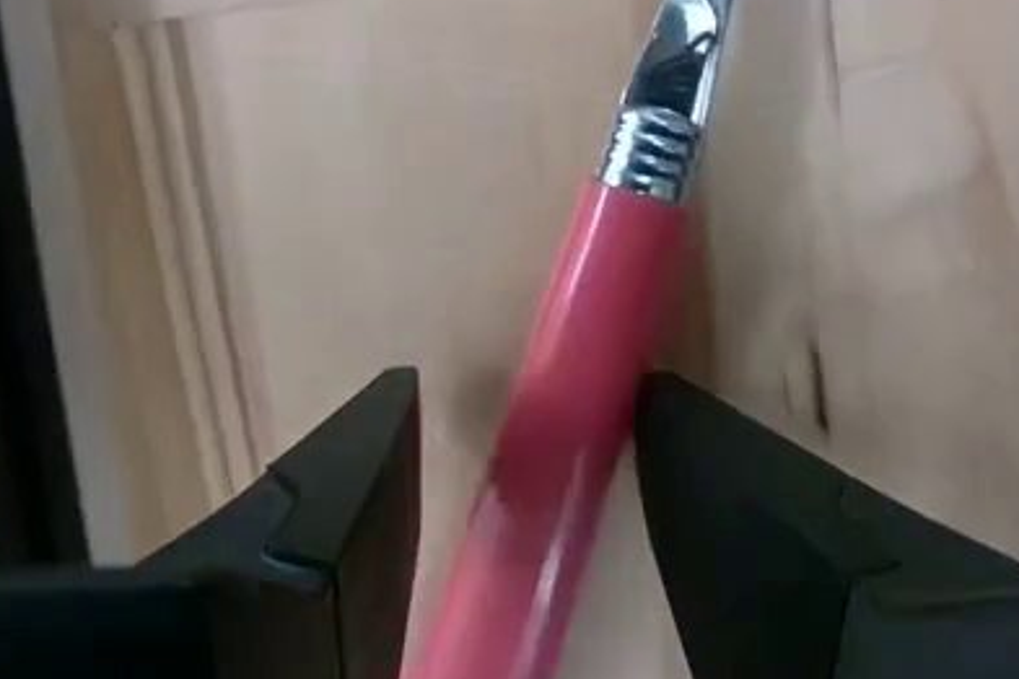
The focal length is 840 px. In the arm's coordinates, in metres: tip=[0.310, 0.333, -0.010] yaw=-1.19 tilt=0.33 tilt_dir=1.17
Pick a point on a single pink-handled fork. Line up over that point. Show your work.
Single pink-handled fork: pixel (592, 351)
Spot straight below the gripper: (550, 412)
Gap right in the image ≈ 0.007 m
Gap up in the image ≈ 0.011 m
Image right, in the arm's axes = (cos(yaw), sin(yaw)) = (cos(-1.19), sin(-1.19)) = (0.372, -0.928)
Image up, in the arm's axes = (-sin(yaw), cos(yaw)) = (0.928, 0.372)
Move = gap right × image right + gap up × image up = 0.007 × (0.372, -0.928) + 0.011 × (0.928, 0.372) = (0.013, -0.002) m
New position = tip + move = (0.310, 0.333) + (0.013, -0.002) = (0.323, 0.331) m
Distance to move = √(0.013² + (-0.002)²) = 0.013 m
Lined up to begin with (within 0.02 m)? 0.013 < 0.02, so yes
